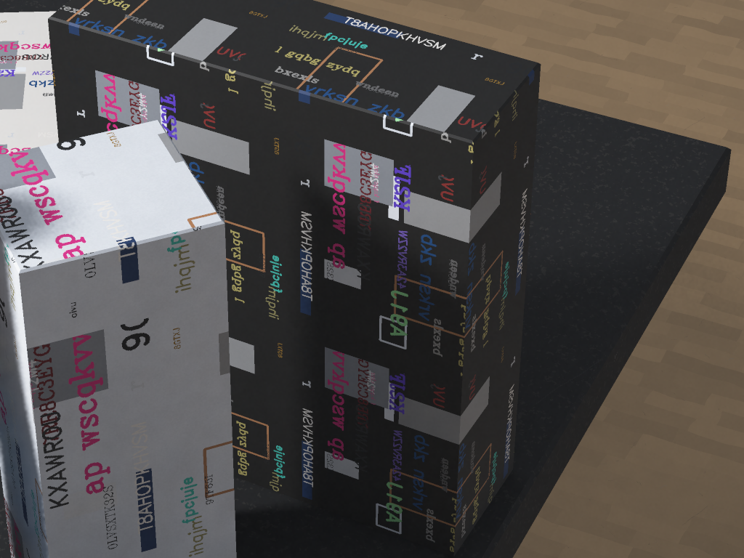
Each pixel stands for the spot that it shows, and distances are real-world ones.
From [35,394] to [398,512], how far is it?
0.641ft

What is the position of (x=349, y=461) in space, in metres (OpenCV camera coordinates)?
(-0.009, 0.072, 0.898)

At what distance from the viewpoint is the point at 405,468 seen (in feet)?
2.903

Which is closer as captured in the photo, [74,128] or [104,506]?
[104,506]

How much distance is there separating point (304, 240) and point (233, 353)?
2.93 inches

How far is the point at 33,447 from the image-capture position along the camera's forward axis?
782 millimetres

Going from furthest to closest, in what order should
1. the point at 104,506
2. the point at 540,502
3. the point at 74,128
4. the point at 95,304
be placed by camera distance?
the point at 540,502, the point at 74,128, the point at 104,506, the point at 95,304

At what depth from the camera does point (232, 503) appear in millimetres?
828

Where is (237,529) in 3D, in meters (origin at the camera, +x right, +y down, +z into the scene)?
(-0.054, 0.101, 0.912)

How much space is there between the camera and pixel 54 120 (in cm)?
112.3

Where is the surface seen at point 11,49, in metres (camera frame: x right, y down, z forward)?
(-0.186, -0.119, 1.174)

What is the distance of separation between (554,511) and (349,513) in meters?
0.936

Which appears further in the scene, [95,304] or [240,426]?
[240,426]

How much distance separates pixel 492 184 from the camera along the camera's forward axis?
2.653 feet

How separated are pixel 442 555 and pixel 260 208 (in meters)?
0.164

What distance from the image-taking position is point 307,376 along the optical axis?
881 mm

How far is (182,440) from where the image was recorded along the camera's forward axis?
799mm

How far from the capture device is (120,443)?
78.8 centimetres

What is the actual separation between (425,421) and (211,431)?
9.9 centimetres

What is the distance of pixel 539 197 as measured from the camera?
1.094 metres

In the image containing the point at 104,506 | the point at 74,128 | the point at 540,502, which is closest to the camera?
the point at 104,506

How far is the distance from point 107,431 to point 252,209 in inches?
4.35
